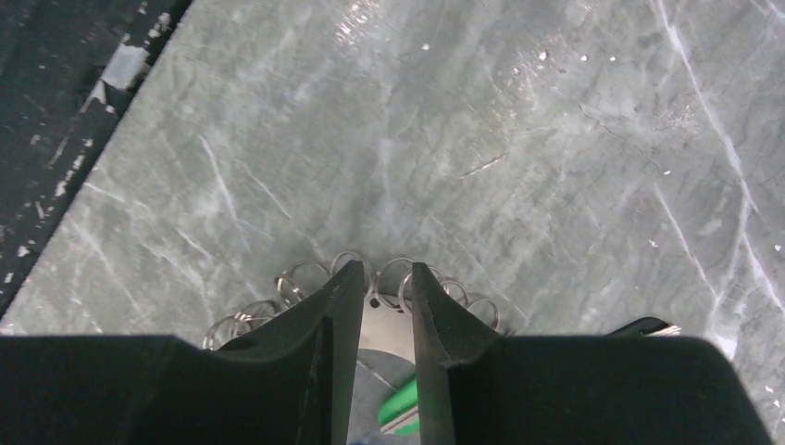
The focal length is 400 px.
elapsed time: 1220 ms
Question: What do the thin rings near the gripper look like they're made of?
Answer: They look like they're made of shiny, silvery metal wire.

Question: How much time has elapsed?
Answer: The elapsed time is 1220 ms.

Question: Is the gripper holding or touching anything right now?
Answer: Its dark fingers are right over a bunch of rings and a pale curved piece, but I can't tell for sure whether it's gripping them.

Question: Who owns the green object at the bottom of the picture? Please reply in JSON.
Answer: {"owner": null, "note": "can't tell from the photo"}

